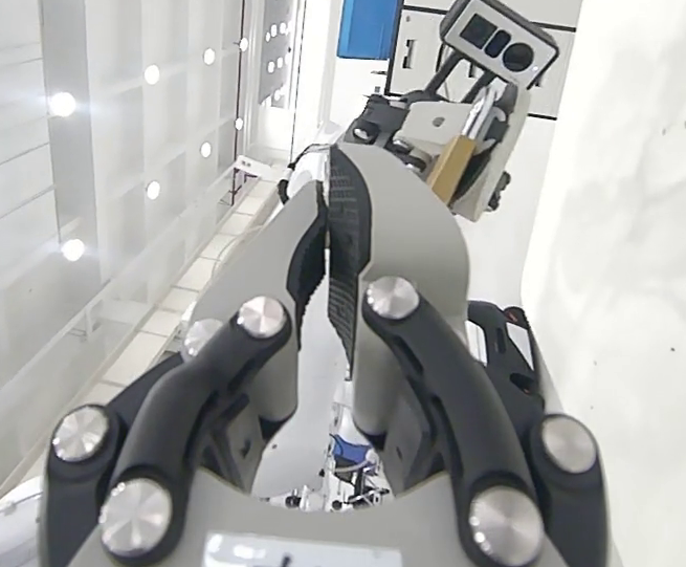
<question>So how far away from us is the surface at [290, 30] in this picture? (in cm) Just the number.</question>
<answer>580.4</answer>
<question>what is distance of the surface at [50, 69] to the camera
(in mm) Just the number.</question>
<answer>3749</answer>
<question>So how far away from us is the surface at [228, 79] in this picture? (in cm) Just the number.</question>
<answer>599.2</answer>
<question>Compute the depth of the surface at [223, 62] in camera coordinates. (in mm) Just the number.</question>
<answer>5839</answer>
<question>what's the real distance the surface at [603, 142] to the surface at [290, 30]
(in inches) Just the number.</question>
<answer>246.3</answer>
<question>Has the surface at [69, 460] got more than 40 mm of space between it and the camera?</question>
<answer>yes</answer>
